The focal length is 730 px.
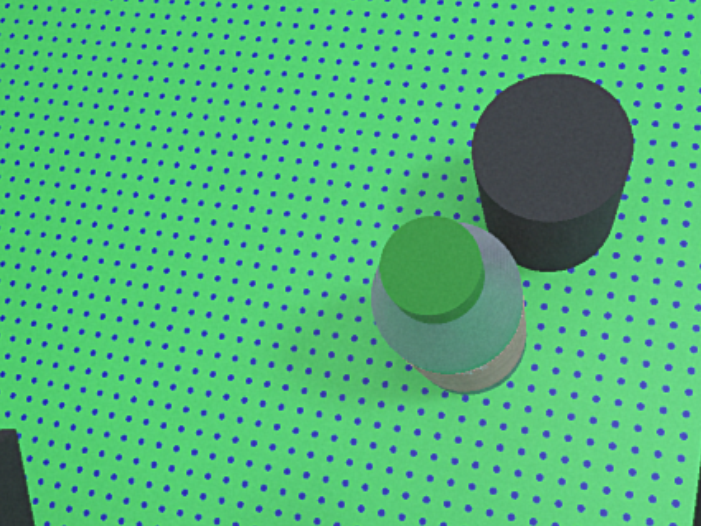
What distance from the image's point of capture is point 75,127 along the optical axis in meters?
0.403

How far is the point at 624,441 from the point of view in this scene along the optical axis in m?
0.292

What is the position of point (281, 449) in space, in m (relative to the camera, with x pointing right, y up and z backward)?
(-0.031, -0.084, -0.327)

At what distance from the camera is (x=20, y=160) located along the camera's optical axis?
1.333 ft

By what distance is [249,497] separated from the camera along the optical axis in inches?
12.79

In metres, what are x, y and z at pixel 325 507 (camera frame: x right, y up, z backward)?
(-0.011, -0.107, -0.315)

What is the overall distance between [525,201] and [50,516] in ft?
0.856

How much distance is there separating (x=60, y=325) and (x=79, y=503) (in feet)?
0.287

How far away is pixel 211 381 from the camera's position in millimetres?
345

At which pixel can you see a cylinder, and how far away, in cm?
(551,169), 26.1 cm

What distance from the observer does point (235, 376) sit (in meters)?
0.343

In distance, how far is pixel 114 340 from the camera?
14.30 inches

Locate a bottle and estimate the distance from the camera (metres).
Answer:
[451, 304], 0.207 metres

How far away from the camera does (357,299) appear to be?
338 mm
